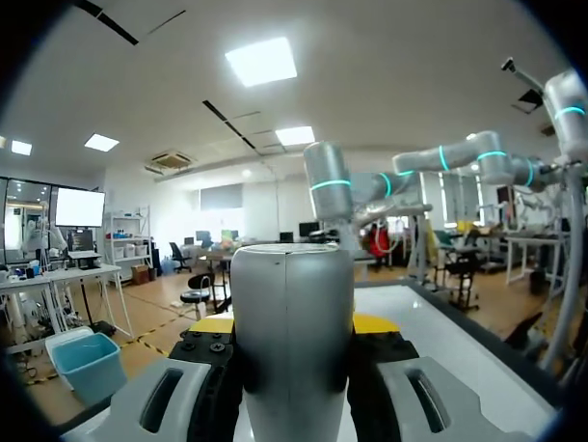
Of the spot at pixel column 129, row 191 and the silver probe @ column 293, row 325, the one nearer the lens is the silver probe @ column 293, row 325.
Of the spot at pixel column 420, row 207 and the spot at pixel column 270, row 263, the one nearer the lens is the spot at pixel column 270, row 263.
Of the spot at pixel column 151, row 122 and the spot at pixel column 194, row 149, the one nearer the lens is the spot at pixel column 151, row 122.
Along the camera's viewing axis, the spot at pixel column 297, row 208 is 4.98m out.
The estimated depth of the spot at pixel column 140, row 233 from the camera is 3.87m.
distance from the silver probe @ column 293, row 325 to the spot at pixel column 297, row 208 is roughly 4.93m
